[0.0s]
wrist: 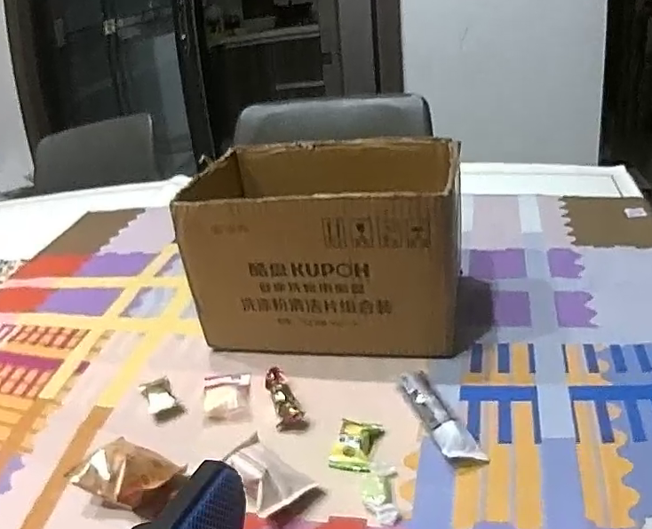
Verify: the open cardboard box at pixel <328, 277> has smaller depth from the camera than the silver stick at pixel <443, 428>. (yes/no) No
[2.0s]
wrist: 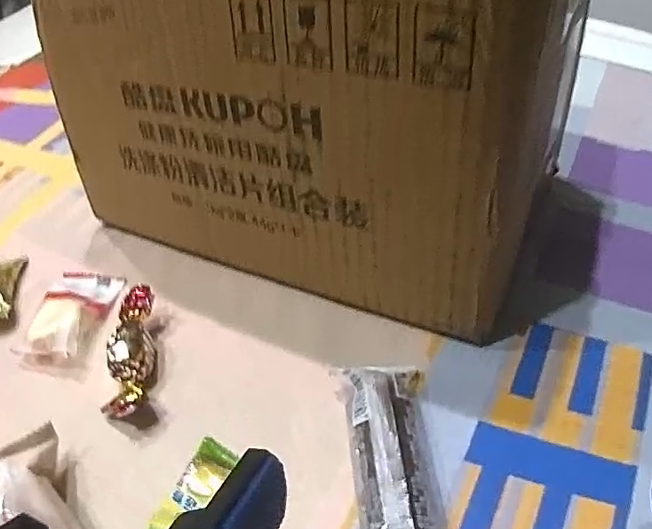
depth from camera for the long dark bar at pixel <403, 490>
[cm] 15.6 cm
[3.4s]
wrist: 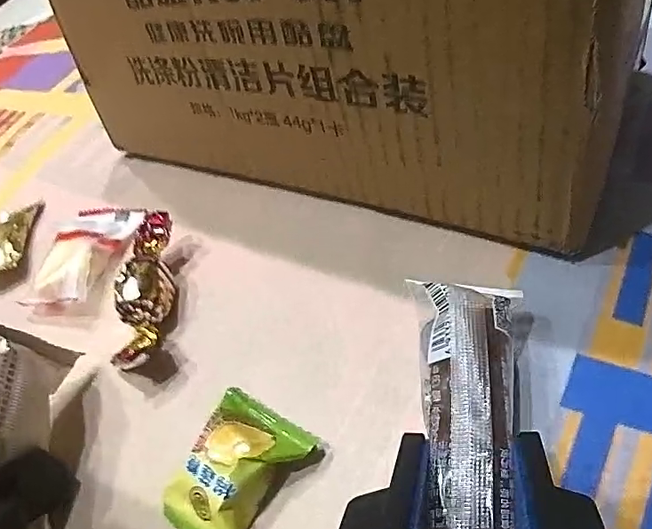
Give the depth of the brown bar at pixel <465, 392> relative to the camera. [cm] 11.2 cm
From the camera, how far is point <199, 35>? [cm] 17.1 cm
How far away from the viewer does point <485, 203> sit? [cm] 16.1 cm
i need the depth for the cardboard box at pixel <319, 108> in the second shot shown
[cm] 17.1 cm
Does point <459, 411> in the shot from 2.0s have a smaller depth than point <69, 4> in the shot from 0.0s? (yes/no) Yes
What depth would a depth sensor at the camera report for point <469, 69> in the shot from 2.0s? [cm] 13.6 cm
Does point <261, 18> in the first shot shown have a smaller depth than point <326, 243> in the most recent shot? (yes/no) No
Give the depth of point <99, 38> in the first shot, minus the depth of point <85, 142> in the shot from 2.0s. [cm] 160.6 cm
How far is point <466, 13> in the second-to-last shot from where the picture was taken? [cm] 12.6 cm
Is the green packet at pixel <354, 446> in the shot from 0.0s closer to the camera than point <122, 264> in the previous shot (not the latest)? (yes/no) No
